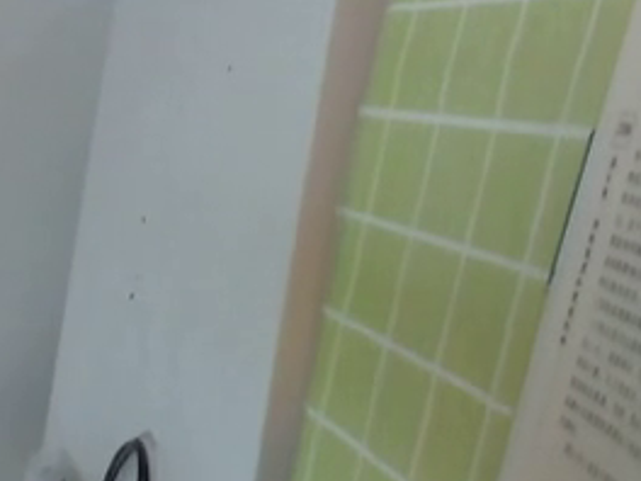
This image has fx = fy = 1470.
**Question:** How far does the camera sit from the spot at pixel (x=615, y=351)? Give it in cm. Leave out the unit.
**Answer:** 34.7

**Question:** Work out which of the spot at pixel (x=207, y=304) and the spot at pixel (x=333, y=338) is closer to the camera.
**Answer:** spot at pixel (x=333, y=338)

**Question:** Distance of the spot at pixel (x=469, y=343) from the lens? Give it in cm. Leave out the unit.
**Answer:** 45.9

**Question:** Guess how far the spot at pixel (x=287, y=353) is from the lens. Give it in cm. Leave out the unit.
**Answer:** 65.8

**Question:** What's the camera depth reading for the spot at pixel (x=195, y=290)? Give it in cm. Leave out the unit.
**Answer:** 82.4

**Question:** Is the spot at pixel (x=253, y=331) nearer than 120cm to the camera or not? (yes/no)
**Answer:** Yes.

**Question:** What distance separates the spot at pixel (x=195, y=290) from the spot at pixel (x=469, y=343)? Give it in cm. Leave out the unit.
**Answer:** 38.4

